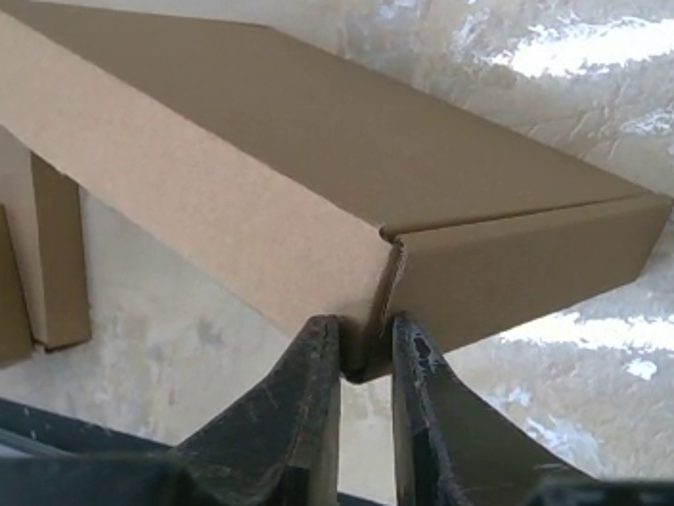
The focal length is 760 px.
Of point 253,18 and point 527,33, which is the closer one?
point 527,33

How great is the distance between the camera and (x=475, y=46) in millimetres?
268

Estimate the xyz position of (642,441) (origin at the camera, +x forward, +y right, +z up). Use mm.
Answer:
(244, 101, -62)

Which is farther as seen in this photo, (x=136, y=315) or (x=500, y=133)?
(x=136, y=315)

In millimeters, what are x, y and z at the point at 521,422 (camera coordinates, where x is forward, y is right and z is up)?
(277, 69, -63)

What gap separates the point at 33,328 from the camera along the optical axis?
1.625 ft

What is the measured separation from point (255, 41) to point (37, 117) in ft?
0.33

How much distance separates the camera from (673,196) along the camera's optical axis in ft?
0.74

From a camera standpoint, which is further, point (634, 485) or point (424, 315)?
point (424, 315)

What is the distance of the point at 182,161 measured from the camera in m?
0.18

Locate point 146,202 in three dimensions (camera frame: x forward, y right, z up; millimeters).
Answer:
(186, -46, 12)

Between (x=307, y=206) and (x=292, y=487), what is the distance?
3.36 inches

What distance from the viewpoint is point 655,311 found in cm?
23.5

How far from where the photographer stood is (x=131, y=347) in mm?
472

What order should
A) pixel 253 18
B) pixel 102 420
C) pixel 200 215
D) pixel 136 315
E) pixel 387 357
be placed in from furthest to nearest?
1. pixel 102 420
2. pixel 136 315
3. pixel 253 18
4. pixel 200 215
5. pixel 387 357

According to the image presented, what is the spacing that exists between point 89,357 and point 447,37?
0.35 m

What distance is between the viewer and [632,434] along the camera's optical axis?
0.25 metres

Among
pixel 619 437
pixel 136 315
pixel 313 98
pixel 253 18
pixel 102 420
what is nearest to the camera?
pixel 313 98

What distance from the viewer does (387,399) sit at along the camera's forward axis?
32.4cm

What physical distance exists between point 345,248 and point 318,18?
0.667ft

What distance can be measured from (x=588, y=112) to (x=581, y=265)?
0.07m

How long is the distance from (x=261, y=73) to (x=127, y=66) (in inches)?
1.78

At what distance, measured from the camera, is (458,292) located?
154 mm
